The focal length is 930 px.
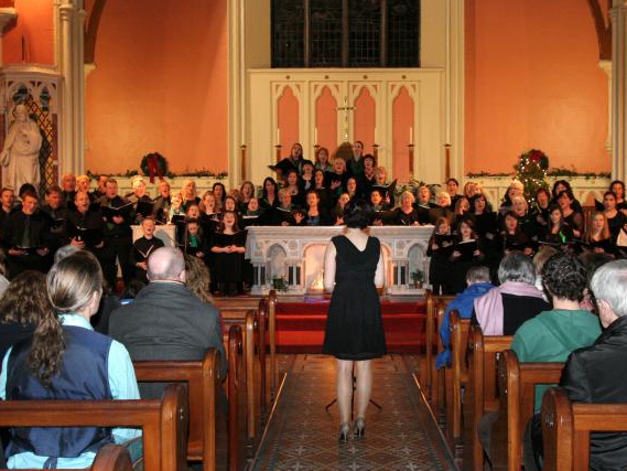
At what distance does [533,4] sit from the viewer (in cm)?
1669

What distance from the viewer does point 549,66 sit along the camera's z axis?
1663cm

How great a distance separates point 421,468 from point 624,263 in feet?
7.85

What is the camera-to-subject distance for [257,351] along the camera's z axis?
6778 mm

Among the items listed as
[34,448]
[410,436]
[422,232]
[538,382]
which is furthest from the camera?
[422,232]

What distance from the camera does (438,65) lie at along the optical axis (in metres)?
16.2

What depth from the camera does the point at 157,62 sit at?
667 inches

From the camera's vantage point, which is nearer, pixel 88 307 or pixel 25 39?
pixel 88 307

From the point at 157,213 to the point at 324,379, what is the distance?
4631 millimetres

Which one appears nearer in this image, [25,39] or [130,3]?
[25,39]

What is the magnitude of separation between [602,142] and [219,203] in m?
7.88

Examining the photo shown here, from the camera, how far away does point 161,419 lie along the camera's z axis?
9.96 ft

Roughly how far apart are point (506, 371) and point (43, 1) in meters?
11.6

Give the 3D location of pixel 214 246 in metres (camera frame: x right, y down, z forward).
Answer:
(-1.20, 0.13, 11.21)

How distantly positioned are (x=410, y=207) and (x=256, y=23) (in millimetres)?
6088

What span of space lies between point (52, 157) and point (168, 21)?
461cm

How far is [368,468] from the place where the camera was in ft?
17.5

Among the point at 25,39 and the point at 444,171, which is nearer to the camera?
the point at 25,39

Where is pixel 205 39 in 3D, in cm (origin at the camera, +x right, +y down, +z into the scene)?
(-196, -357, 1690)

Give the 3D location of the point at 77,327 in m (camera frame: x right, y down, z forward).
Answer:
(-0.82, 0.32, 3.25)

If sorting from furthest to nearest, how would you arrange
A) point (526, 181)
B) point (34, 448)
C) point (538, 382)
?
point (526, 181) → point (538, 382) → point (34, 448)

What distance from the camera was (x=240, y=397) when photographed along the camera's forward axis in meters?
5.64

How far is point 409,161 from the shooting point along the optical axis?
15.7 meters
